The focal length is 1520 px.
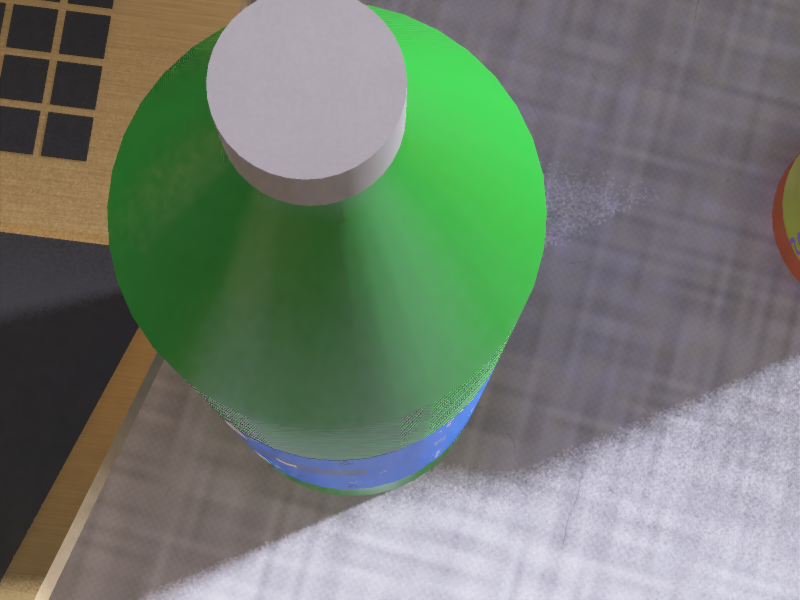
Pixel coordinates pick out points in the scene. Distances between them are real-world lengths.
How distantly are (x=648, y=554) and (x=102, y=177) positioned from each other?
0.756ft

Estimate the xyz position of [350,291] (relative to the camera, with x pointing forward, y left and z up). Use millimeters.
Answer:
(263, 9, 1)

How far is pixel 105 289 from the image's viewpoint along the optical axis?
0.48 m

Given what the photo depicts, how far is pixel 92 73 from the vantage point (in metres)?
0.54

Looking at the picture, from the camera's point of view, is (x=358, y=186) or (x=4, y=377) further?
(x=4, y=377)

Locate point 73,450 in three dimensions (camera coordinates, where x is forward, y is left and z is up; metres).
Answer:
(0.392, 0.084, -0.039)

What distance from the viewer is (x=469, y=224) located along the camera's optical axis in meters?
0.27

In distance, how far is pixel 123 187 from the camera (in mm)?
296

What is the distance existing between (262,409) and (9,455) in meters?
0.12

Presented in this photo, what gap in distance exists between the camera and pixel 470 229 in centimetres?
27.4

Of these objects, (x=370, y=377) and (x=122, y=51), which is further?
(x=122, y=51)

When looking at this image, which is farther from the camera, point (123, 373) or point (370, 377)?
point (123, 373)

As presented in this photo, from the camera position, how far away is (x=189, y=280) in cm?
27.5

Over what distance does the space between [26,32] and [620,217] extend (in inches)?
8.74

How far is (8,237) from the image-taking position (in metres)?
0.52

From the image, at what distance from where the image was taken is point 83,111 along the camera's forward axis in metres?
0.54

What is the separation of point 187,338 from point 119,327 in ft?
0.59
